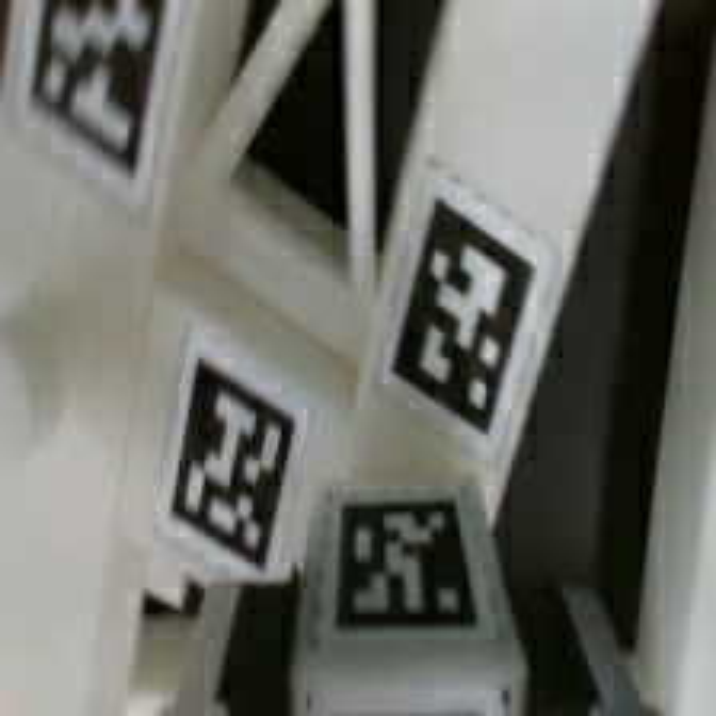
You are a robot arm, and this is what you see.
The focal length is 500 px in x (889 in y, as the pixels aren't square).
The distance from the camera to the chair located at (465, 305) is 90 millimetres.
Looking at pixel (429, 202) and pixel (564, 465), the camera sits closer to pixel (429, 202).
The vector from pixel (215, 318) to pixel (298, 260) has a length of 17 millimetres.
